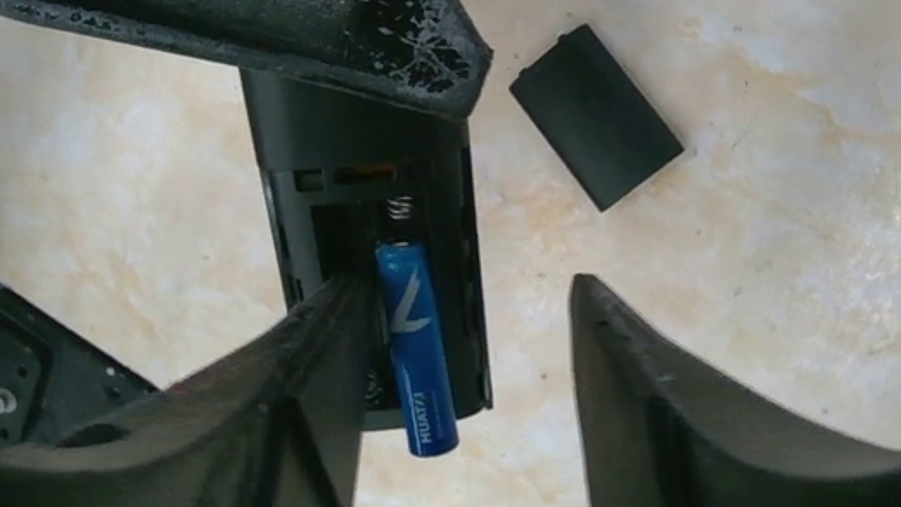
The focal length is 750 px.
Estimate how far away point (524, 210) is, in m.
0.304
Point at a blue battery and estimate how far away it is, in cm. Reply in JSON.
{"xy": [421, 364], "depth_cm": 14.5}
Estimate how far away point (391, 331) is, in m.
0.145
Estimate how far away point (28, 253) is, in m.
0.391
